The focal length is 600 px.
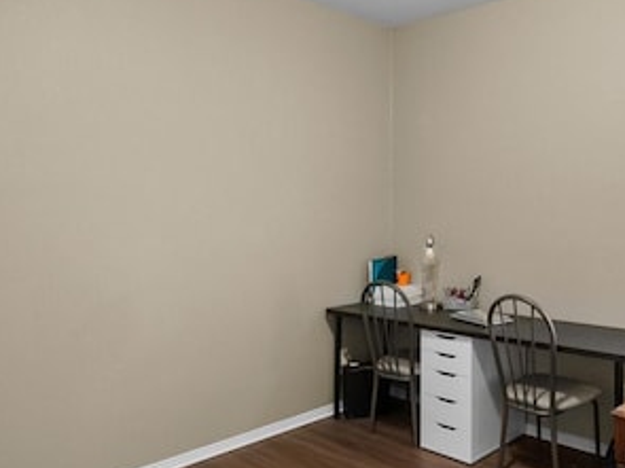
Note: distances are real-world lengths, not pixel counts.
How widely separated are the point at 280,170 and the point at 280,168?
0.01 m

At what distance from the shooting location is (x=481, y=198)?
3.76m

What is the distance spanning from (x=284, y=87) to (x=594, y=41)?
6.15 feet

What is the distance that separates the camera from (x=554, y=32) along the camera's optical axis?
330 centimetres

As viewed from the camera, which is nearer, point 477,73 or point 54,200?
point 54,200

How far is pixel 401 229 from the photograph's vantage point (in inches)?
171

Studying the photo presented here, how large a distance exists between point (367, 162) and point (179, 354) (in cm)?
180

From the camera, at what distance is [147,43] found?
10.7 feet

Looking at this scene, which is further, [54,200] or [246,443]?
[246,443]

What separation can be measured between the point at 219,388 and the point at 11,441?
100cm

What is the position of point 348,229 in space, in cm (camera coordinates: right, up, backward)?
(28, 3, -418)

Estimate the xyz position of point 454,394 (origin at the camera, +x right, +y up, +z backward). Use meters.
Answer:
(0.80, -0.89, -3.26)

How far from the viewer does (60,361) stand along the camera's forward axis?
3.07 meters

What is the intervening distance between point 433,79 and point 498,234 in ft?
3.94

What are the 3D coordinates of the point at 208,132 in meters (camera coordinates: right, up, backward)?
(-0.54, 0.57, -3.49)

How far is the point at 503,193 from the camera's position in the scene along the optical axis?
363cm

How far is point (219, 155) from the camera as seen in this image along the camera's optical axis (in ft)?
11.6

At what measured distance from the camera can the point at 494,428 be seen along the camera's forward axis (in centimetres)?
334

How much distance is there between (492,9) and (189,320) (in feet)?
8.60

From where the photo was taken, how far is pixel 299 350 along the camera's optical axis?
3.95 meters
